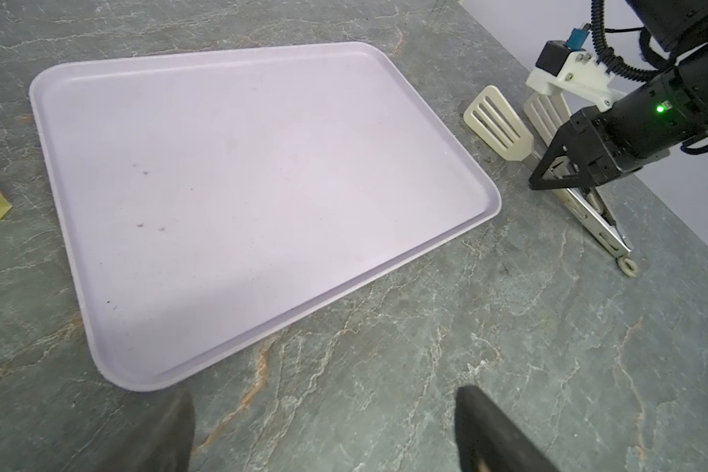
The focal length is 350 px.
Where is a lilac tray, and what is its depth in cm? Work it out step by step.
Location: (258, 176)
Edge pixels: (64, 237), (460, 144)
Size in pixels = √((460 - 64)² + (237 - 144)²) = 407 px
True size ≈ 38.3 cm
Distance from the camera = focal length · true size / size in pixels = 350 · 38.3 / 407 = 32.9 cm
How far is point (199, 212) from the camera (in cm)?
26.8
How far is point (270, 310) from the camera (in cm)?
24.5
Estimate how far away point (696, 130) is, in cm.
27.9
